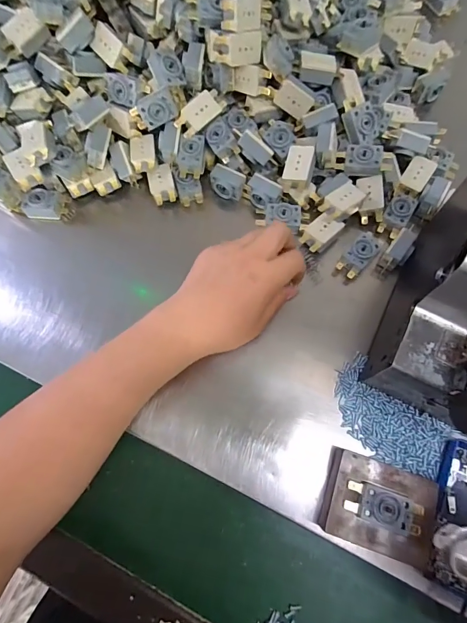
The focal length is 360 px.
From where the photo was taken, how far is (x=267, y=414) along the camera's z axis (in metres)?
0.333

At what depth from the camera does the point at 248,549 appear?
0.314m

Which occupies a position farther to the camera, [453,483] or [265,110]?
[265,110]

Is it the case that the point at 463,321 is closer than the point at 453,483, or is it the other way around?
the point at 463,321

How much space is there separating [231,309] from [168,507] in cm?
19.1

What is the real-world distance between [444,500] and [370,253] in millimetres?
232

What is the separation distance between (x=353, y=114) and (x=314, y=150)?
5.9 centimetres

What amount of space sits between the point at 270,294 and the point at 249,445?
13.7cm

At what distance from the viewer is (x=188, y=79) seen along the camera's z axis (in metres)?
0.389

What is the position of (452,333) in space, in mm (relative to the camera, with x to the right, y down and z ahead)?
(167, 17, 271)

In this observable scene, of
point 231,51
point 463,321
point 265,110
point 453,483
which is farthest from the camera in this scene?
point 265,110

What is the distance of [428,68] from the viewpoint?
1.432 ft

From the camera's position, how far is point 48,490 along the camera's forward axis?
0.279m

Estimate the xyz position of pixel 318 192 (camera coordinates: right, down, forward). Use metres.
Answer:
(0.093, -0.130, 0.394)

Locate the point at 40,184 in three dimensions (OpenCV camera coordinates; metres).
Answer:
(-0.209, -0.138, 0.400)

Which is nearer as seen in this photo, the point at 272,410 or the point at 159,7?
the point at 272,410

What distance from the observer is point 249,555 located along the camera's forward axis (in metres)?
0.312

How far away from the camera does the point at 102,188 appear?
1.337 feet

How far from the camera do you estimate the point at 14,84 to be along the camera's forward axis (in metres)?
0.388

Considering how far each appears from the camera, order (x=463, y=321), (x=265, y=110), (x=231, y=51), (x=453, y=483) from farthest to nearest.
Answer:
(x=265, y=110) → (x=231, y=51) → (x=453, y=483) → (x=463, y=321)

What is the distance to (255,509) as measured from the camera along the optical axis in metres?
0.324

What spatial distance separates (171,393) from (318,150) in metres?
0.288

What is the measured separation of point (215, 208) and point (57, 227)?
0.180 meters
